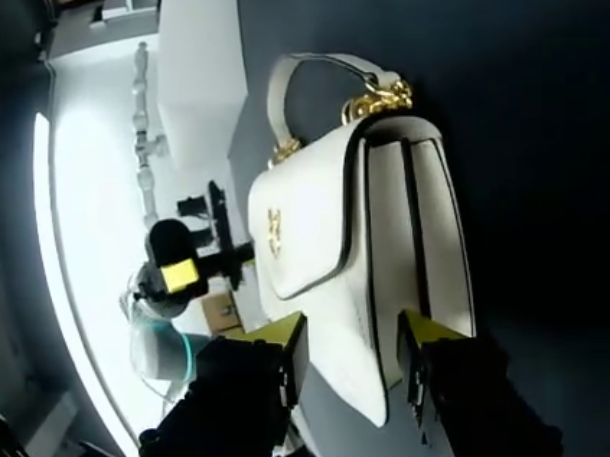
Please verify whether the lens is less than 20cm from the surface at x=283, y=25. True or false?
False.

